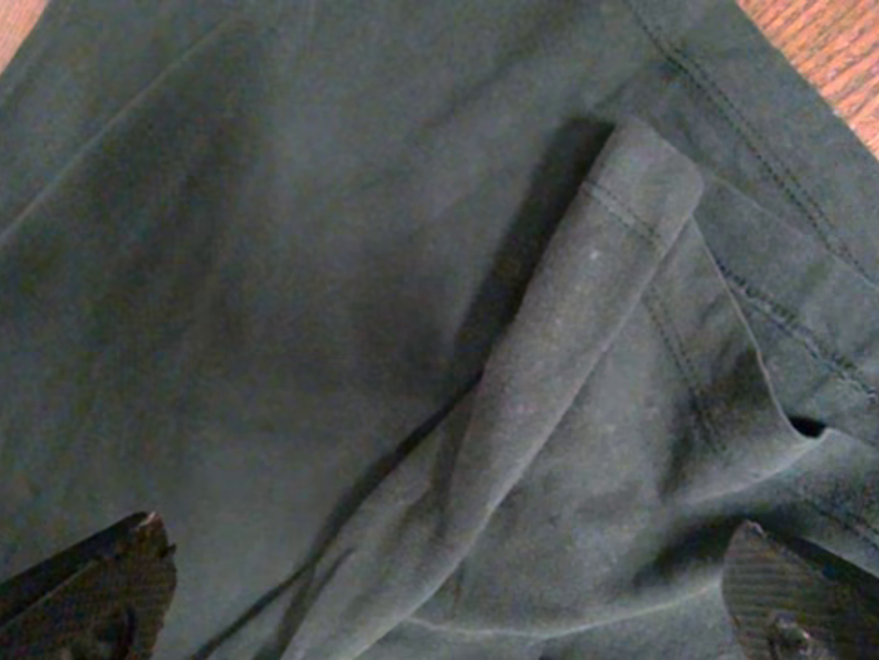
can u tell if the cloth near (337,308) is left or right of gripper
left

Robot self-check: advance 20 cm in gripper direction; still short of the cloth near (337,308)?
No

